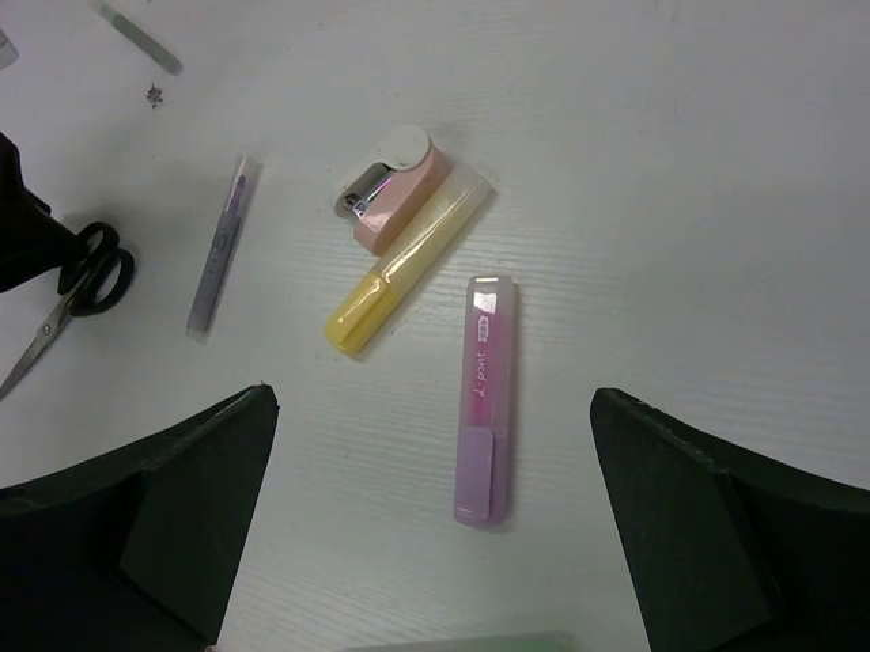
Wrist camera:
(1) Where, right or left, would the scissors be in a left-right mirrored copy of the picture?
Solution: right
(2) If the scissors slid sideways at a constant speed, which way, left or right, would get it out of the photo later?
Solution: right
